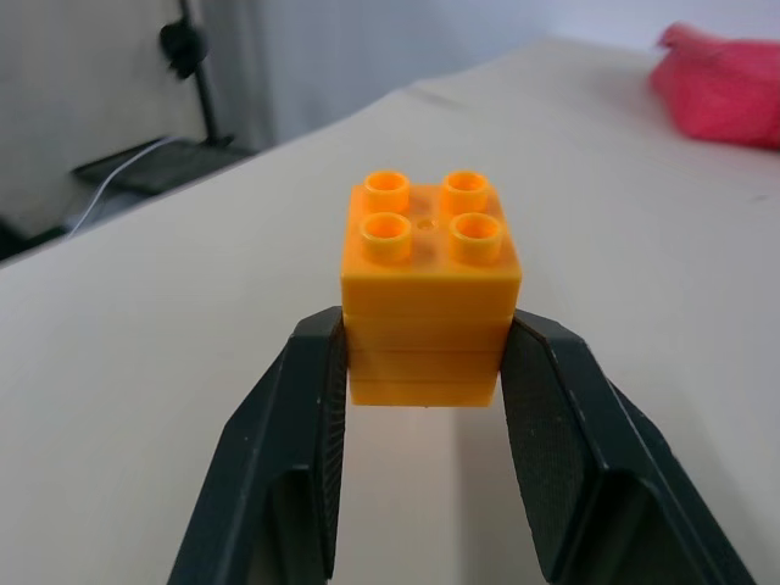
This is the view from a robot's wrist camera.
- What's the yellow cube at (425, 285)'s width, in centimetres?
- around 3.1 cm
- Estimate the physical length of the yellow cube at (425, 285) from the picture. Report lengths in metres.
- around 0.047 m
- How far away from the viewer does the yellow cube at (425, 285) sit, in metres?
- around 0.084 m
